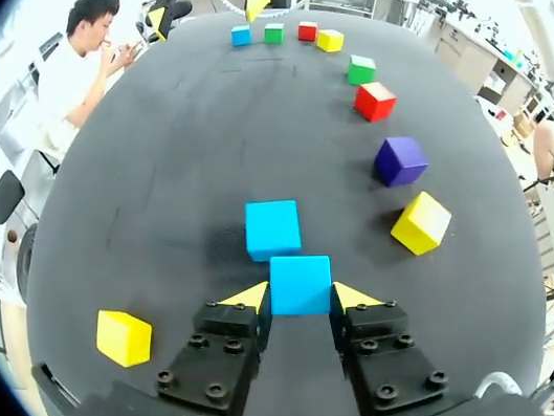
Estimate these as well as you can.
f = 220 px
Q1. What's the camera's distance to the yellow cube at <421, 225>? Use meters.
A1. 0.133 meters

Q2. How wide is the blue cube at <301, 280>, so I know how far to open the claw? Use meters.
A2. 0.030 meters

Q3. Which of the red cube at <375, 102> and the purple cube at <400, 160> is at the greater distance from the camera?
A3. The red cube

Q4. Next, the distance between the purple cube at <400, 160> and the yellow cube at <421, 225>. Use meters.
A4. 0.054 meters

